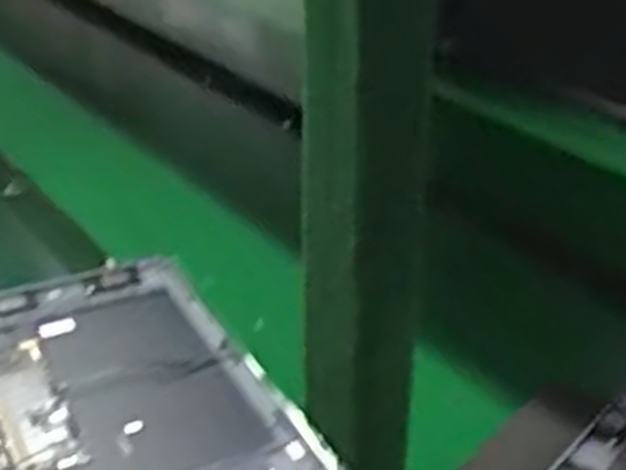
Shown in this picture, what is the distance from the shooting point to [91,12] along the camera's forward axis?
1.725 metres

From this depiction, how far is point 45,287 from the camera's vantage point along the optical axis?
66.7 centimetres

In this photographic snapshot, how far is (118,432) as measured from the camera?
55.1 centimetres

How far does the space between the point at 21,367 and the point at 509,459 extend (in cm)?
29.9

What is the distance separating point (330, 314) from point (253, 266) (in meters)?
0.393

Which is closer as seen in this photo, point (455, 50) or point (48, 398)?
point (48, 398)

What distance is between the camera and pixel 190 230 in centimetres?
135.1

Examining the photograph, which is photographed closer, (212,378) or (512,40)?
(212,378)

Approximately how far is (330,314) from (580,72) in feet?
2.889

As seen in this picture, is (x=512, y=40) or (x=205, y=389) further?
(x=512, y=40)

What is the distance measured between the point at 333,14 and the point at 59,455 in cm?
27.3

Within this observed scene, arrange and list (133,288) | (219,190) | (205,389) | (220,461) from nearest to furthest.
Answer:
(220,461) → (205,389) → (133,288) → (219,190)

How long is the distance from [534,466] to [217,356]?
0.200 meters

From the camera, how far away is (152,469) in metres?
0.523

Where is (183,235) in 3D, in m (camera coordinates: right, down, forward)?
(-0.174, 0.001, 1.354)

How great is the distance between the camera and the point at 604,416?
0.645 metres

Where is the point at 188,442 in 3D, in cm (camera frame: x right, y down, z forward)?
(-6.8, 11.2, 54.3)

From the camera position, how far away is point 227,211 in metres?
1.336

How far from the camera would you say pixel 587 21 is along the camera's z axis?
1380 millimetres

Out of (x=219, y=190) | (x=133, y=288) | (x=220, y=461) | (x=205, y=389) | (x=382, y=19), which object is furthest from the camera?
(x=219, y=190)

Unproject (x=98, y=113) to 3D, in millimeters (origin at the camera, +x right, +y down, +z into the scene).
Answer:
(-299, -169, 1399)

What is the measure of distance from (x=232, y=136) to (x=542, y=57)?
450mm

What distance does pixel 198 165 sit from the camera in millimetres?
1319
